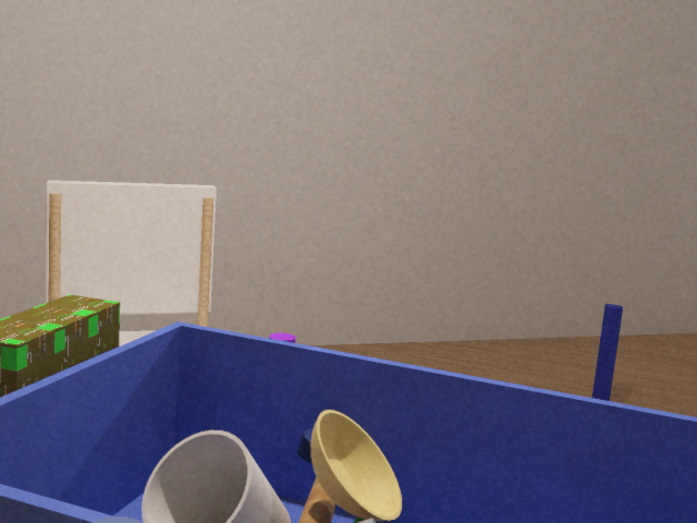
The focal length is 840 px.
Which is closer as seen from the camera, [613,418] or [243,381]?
[613,418]

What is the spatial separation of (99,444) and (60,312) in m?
0.130

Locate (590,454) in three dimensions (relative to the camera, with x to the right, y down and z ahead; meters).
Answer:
(0.221, 0.177, 0.777)

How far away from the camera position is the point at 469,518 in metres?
0.826

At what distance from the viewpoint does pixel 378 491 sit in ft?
2.235

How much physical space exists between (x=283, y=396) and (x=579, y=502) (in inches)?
12.03

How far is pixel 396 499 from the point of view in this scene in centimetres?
67.1

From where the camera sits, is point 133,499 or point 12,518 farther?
point 133,499

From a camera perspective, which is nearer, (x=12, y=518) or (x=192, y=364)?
(x=12, y=518)

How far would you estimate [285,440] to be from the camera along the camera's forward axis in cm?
88.1

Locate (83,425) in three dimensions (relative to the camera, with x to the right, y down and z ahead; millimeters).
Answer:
(-240, 149, 754)

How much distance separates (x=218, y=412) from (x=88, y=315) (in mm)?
193

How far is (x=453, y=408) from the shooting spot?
2.670 ft

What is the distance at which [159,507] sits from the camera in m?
0.591

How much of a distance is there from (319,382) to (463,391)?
147 mm

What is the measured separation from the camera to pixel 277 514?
595 mm

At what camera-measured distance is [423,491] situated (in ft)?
2.750

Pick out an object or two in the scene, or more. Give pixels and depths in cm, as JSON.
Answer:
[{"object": "bowl", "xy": [353, 469], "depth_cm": 69.1}]
